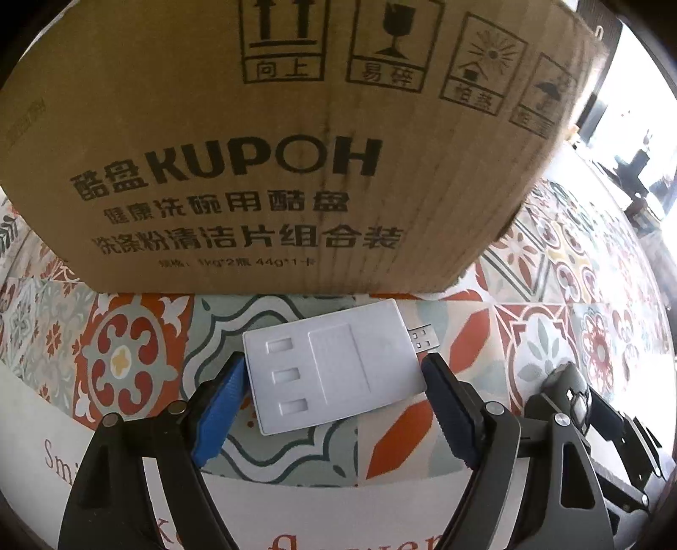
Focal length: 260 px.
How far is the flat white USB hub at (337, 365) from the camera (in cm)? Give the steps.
Physical size ≈ 4.7 cm
Edge pixels: (325, 313), (349, 417)
Size in pixels = √((349 - 325)² + (417 - 313)²) = 107 px
Distance from the camera = focal length · physical size / size in pixels = 260 · 4.7 / 107 = 11.4 cm
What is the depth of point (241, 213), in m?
0.08
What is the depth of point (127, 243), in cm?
8.3
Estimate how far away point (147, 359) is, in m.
0.12
